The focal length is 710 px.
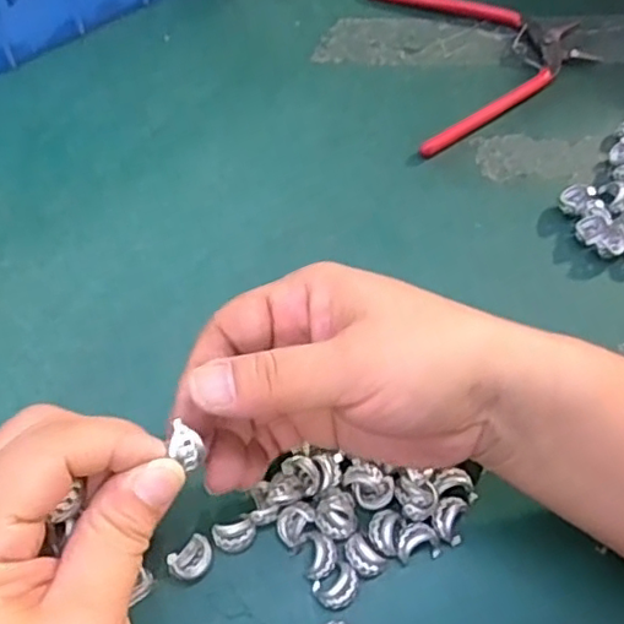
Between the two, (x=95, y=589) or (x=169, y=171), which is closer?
(x=95, y=589)

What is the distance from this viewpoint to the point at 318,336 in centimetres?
24.2

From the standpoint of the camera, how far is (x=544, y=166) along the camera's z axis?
0.402 m

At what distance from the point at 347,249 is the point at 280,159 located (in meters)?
0.067

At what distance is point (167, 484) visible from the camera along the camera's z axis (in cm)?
21.9

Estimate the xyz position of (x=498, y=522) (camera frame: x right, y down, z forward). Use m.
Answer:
(0.079, 0.089, 0.302)

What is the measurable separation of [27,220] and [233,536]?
19.8 cm

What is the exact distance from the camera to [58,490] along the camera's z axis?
0.657ft

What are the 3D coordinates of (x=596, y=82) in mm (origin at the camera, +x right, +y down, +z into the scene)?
(174, -140, 436)

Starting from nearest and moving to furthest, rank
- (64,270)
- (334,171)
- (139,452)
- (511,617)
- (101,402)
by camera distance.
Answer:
(139,452)
(511,617)
(101,402)
(64,270)
(334,171)

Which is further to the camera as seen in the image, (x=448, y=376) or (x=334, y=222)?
(x=334, y=222)

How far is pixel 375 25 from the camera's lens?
0.450 metres

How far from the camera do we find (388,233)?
1.222ft

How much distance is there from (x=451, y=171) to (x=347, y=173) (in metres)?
0.059

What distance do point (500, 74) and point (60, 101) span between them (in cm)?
26.2

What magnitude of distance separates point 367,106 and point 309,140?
0.043m

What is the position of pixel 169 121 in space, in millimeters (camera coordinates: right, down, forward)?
(-81, -108, 402)

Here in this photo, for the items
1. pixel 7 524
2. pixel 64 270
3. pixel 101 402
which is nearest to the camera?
pixel 7 524

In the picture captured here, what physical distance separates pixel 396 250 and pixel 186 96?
15.6 cm

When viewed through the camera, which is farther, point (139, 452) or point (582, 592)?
point (582, 592)

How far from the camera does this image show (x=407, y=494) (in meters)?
0.293

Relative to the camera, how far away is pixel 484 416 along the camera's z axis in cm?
24.1

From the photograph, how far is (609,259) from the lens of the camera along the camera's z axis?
368mm
